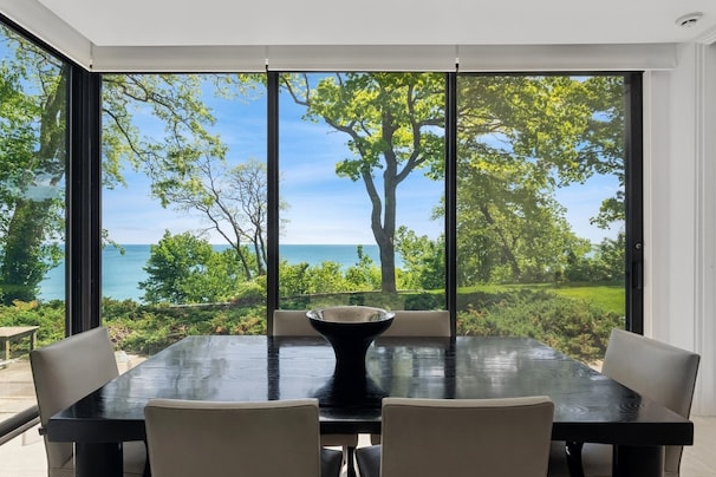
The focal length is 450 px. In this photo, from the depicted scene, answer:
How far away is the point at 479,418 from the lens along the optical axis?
37.8 inches

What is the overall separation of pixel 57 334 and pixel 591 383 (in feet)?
10.5

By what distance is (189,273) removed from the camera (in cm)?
331

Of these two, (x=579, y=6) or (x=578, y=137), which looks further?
(x=578, y=137)

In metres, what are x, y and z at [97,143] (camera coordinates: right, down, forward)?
(-1.92, -0.70, 3.29)

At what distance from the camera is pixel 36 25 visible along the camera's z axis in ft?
8.30

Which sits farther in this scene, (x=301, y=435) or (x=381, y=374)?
(x=381, y=374)

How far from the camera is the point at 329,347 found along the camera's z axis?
6.30 feet

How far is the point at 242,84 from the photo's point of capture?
3.29 metres

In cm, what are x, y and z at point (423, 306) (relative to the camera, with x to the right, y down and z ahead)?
(48, 50, 327)

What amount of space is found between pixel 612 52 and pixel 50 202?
3893 millimetres

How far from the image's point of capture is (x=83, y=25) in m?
2.64

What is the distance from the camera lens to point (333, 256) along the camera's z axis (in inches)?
130

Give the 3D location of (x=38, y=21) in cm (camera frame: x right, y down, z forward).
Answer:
(-182, -124, 254)

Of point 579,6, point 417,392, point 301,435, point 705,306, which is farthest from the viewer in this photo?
point 705,306

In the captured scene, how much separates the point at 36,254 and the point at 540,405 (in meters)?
3.04

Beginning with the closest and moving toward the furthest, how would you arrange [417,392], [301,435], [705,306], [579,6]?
[301,435] → [417,392] → [579,6] → [705,306]

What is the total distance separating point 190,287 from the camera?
3.32 meters

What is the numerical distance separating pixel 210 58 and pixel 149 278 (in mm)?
1644

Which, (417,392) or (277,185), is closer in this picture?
(417,392)

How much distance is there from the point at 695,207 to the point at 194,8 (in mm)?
3322

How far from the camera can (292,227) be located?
3.26m

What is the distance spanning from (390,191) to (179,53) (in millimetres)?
1750
